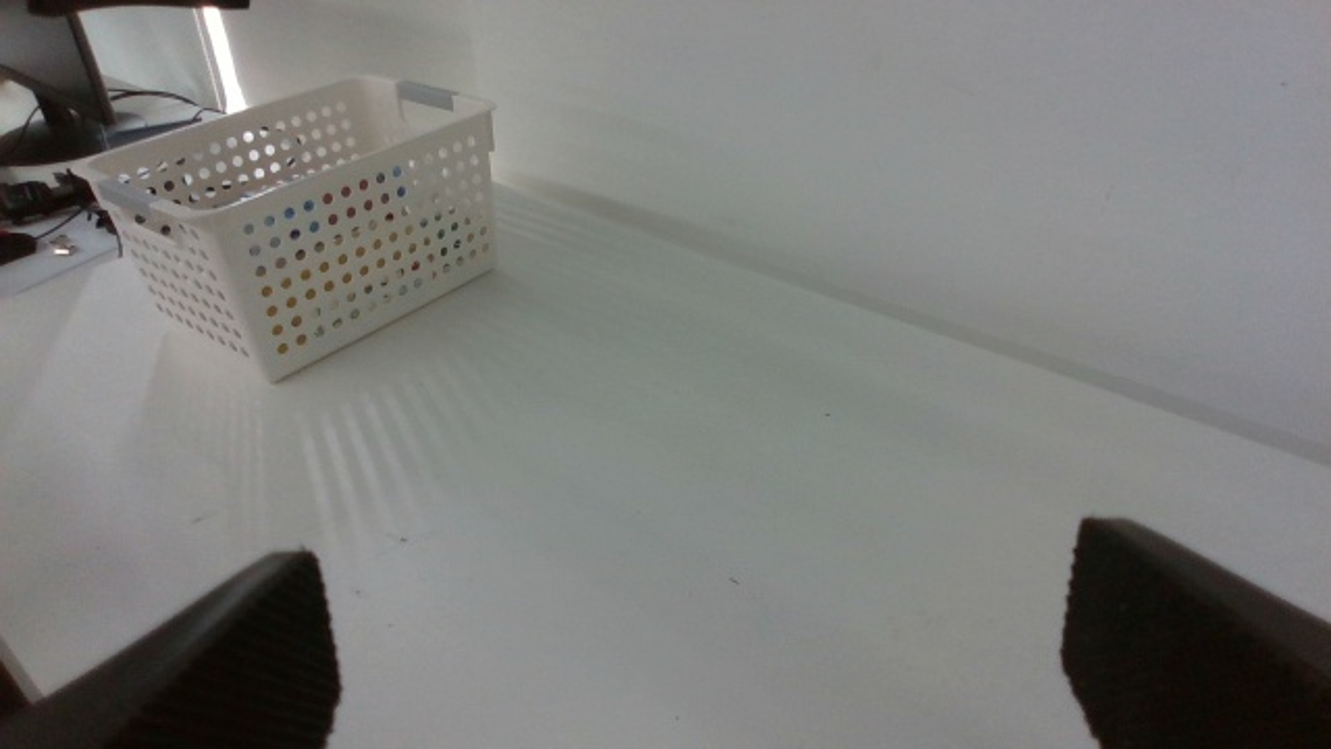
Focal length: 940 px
The basket at (302, 215) is approximately twenty-eight centimetres in width.
The basket at (302, 215) is at a depth of sixty-six centimetres.
